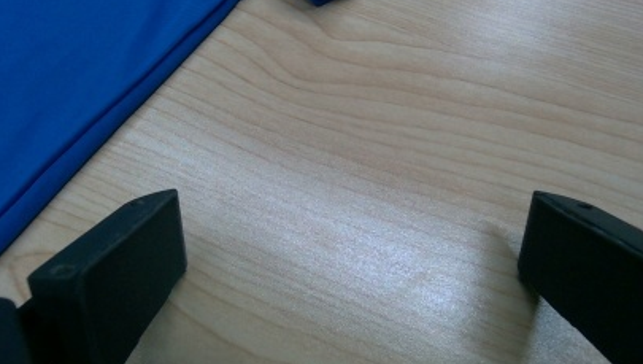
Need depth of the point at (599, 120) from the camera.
0.120 metres
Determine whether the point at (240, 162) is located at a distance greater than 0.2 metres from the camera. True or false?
false
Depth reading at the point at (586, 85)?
0.126 metres
